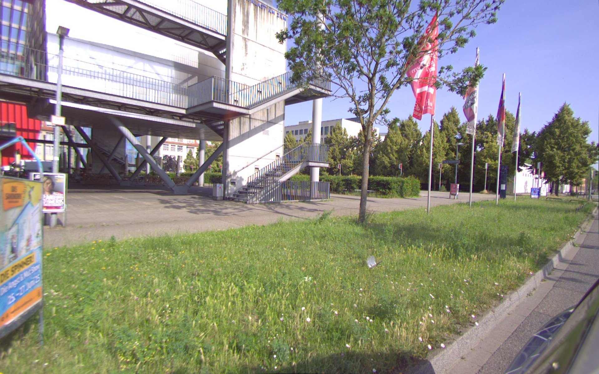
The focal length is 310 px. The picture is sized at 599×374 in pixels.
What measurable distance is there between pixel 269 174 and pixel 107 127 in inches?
427

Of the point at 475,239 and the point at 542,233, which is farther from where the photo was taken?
the point at 542,233

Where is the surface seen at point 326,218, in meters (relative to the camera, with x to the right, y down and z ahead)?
(0.98, 1.06, 9.76)

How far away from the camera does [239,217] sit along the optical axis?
10.3 metres

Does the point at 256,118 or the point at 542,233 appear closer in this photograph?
the point at 542,233

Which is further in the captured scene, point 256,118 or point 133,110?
point 256,118

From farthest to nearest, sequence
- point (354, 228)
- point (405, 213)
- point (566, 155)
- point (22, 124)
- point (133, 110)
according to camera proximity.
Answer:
point (22, 124)
point (566, 155)
point (133, 110)
point (405, 213)
point (354, 228)

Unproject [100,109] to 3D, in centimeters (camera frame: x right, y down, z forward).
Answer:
(-956, -349, 1520)

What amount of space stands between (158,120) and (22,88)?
6158 millimetres

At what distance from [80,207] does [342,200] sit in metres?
13.4

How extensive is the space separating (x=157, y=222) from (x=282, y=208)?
5.84 m

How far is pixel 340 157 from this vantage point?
65.2 meters

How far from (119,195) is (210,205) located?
6404mm

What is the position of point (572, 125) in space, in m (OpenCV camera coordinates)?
(32.01, -6.41, 35.77)

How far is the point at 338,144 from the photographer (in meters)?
67.0

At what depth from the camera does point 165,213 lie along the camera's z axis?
10.7 metres

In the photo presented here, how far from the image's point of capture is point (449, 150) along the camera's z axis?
48.6m

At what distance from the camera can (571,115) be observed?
121ft

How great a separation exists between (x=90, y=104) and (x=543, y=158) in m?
46.8

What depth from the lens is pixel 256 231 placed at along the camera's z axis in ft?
24.0

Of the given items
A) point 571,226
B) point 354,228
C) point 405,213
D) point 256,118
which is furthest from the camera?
point 256,118

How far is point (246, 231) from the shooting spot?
7.05 m

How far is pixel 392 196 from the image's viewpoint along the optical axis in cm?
2300
